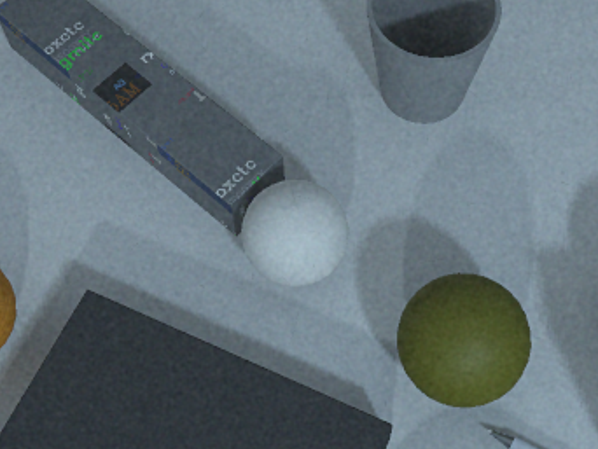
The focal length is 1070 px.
Prompt: I need to know which is nearer the camera, the spot at (x=121, y=121) or the spot at (x=523, y=336).
Response: spot at (x=523, y=336)

Prompt: What's the range from the camera to the box seen at (x=140, y=98)? In mm, please.
Response: 594

Prompt: Which is the far one, the spot at (x=266, y=385) or the cup seen at (x=431, y=25)?
Response: cup seen at (x=431, y=25)

Prompt: Let me know the depth of the spot at (x=424, y=112). In mm, please.
Response: 614

